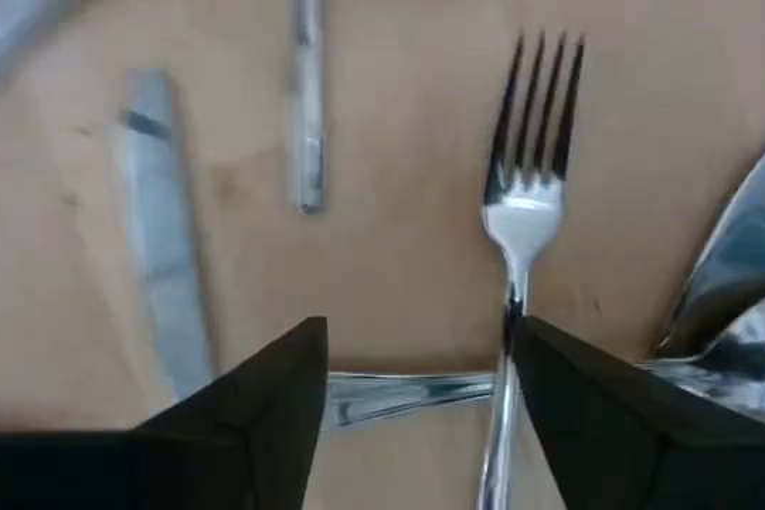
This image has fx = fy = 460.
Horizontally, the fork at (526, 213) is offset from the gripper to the right.
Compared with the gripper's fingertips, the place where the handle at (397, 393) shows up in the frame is lower.
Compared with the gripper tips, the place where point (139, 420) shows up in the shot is lower.
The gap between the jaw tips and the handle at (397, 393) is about 30 mm.
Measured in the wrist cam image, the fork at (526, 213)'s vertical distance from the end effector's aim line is 25 mm up.
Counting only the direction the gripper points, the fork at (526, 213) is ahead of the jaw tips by 22 mm.
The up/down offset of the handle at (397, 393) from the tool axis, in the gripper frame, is 26 mm down.
